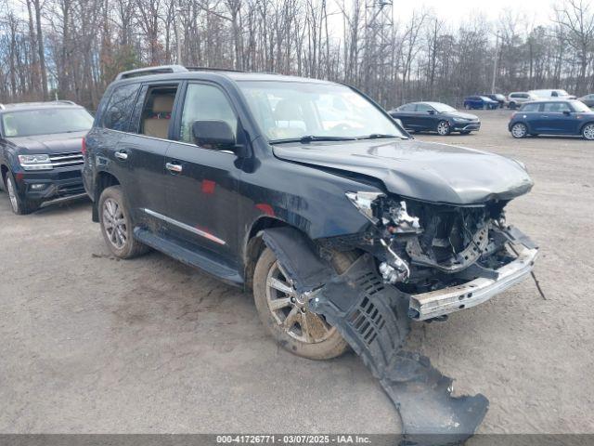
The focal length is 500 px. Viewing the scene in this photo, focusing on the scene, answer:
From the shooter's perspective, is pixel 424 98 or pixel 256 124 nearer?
pixel 256 124

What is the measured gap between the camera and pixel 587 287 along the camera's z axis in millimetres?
4727

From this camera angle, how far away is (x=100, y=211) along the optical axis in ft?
19.7

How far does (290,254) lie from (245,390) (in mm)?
933

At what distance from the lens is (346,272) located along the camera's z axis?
3.23 meters

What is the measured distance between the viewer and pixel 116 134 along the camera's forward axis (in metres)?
5.59

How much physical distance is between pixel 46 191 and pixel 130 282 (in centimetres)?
408

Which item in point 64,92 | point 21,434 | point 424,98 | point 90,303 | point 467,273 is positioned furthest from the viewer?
point 424,98

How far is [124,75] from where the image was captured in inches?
236

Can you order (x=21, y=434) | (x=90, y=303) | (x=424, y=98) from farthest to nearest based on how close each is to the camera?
(x=424, y=98)
(x=90, y=303)
(x=21, y=434)

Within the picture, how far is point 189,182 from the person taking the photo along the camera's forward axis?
4328 millimetres

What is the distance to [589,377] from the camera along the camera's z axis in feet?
10.8

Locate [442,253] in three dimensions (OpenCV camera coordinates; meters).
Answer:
(0.99, 0.21, 3.38)

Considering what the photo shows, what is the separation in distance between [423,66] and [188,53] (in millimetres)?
40728

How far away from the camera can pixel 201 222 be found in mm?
4301

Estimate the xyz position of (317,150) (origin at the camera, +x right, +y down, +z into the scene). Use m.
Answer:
(0.16, -0.54, 3.77)

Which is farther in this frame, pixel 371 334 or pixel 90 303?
pixel 90 303

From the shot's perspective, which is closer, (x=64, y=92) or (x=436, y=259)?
(x=436, y=259)

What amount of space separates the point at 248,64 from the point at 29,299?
26.7 m

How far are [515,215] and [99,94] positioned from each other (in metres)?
35.1

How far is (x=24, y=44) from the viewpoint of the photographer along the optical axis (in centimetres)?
4138

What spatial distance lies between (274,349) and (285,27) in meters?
30.9

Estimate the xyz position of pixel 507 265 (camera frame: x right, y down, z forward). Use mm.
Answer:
(1521, 306, 3602)
